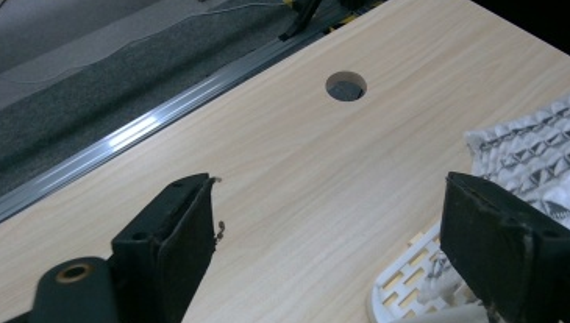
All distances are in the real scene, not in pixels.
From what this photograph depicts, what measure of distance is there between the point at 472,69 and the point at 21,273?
0.527 metres

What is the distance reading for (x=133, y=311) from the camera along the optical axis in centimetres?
7.0

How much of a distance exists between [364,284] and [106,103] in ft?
4.064

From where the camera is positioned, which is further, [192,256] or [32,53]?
[32,53]

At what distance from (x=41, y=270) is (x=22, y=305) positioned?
29 mm

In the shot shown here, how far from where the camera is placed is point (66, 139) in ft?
3.860

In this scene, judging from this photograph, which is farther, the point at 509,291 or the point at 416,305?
the point at 416,305

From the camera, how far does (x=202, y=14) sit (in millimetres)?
1491

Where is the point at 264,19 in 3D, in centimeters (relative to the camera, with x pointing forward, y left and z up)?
(145.8, 8.4, 60.4)

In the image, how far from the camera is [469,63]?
0.416 metres

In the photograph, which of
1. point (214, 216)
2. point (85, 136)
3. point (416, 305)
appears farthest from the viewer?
point (85, 136)

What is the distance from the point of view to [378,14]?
1.559 ft

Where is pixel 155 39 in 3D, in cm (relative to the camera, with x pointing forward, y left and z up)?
(142.1, 52.8, 49.8)

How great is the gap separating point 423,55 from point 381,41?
58 mm

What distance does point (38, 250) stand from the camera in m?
0.323

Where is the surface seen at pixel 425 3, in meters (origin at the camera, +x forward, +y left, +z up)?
(0.481, -0.203, 0.227)

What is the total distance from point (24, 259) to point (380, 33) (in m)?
0.473

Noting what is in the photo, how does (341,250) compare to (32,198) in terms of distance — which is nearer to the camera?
(341,250)

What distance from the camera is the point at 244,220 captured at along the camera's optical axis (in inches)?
12.85

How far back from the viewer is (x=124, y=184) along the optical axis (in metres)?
0.355

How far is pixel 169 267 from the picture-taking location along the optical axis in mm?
73

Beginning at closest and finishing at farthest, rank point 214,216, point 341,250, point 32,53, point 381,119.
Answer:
point 341,250, point 214,216, point 381,119, point 32,53
